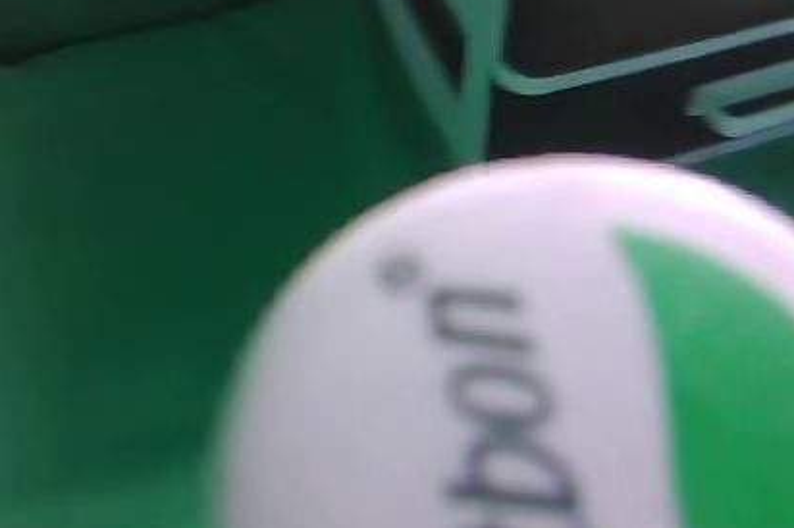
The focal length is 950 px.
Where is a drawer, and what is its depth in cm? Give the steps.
Location: (731, 99)
Edge pixels: (738, 49), (757, 140)
Size in pixels = sqrt((757 - 738)^2 + (140 - 49)^2) = 93 px
Physical size: about 5.1 cm
Distance = focal length * physical size / size in pixels = 950 * 5.1 / 93 = 52.1 cm
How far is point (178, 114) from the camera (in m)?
0.588
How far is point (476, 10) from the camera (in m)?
0.473
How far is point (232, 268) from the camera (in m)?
0.524
